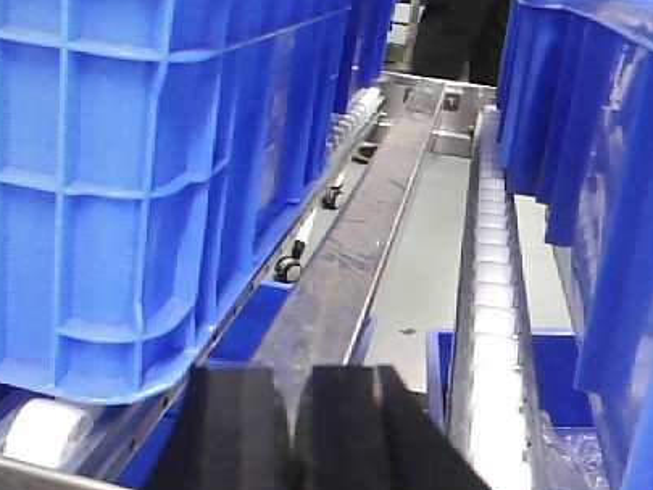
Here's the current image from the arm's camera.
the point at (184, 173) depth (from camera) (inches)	11.7
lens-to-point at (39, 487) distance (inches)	9.4
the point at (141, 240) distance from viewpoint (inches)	11.0
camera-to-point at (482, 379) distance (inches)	15.2
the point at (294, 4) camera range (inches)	16.0
